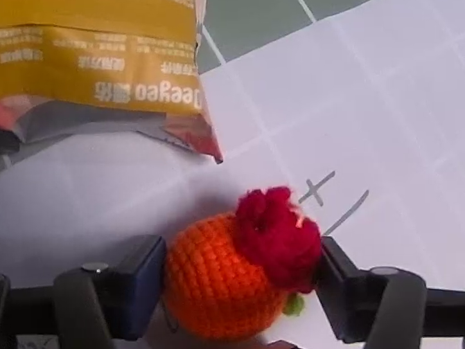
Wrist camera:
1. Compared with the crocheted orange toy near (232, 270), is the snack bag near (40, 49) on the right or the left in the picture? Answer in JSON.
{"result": "left"}
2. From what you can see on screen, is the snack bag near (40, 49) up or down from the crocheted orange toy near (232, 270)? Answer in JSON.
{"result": "up"}
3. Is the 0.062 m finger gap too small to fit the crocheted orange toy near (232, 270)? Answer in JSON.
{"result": false}
